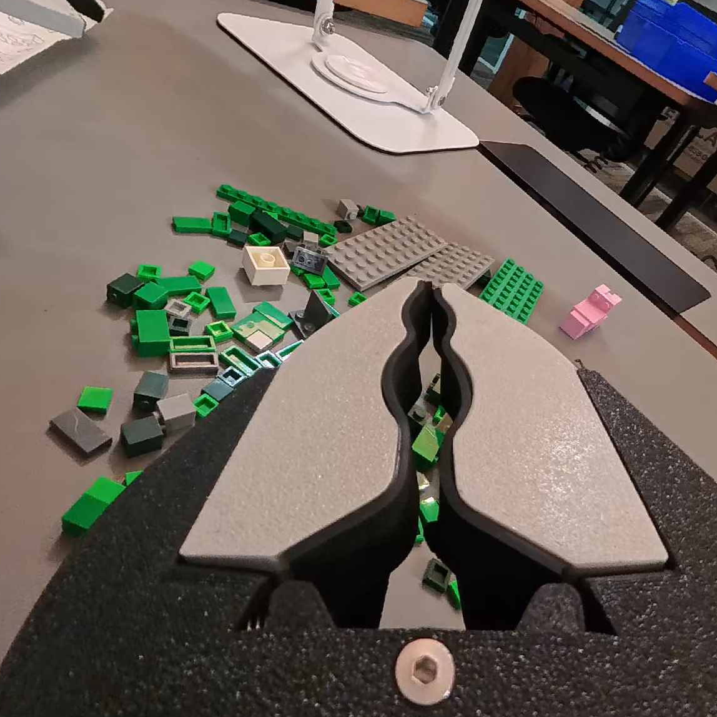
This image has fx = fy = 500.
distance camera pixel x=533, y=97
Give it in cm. Looking through the camera, pixel x=533, y=97 is about 199.5 cm away.
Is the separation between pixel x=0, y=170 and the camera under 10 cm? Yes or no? no
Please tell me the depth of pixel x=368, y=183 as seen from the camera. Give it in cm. Seen from the camera, pixel x=368, y=183 lies at a depth of 33.8 cm.
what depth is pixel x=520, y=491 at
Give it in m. From the viewpoint of this photo, pixel x=520, y=491 is 0.071 m away.
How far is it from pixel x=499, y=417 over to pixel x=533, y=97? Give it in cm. The direct distance between pixel x=499, y=417 and pixel x=533, y=97 works out to 234.6 cm.
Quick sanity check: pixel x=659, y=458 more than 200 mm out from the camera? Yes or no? no
